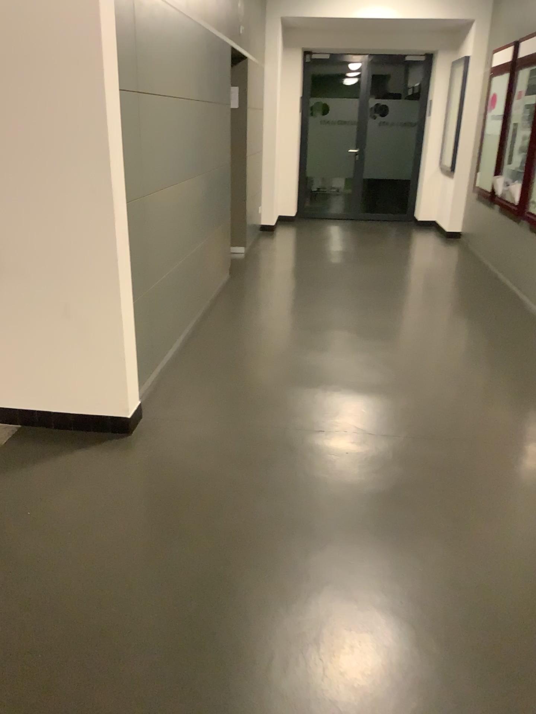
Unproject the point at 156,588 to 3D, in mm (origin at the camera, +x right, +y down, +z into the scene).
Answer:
(-374, 811, 2012)

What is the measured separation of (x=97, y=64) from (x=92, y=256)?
2.61 ft

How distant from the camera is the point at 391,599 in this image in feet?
6.54

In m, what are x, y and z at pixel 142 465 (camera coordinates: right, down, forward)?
(-0.57, 0.53, 2.72)

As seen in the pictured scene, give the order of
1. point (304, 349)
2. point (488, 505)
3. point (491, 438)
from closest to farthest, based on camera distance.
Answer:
point (488, 505), point (491, 438), point (304, 349)

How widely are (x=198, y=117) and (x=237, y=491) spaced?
114 inches

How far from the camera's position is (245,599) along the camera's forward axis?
1.97 m

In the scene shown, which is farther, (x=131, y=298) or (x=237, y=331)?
(x=237, y=331)

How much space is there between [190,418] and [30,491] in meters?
0.91

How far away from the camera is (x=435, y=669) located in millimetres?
1745

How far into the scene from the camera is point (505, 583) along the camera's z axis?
208 centimetres

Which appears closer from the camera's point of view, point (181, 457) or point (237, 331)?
point (181, 457)

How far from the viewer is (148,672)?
1.70 meters

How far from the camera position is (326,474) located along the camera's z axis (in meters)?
2.69

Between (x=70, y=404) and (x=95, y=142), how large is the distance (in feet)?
4.19

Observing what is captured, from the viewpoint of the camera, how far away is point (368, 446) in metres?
2.92

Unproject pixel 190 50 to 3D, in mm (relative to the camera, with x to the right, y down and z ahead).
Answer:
(-521, -2025, 4020)

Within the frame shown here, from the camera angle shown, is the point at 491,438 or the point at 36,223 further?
the point at 491,438

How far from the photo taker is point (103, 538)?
2.24 metres

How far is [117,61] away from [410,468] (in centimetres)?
234

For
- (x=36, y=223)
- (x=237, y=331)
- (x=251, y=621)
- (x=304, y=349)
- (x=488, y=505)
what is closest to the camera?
(x=251, y=621)

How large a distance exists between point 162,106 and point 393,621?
2863 mm

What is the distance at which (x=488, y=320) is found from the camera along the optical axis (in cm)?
480
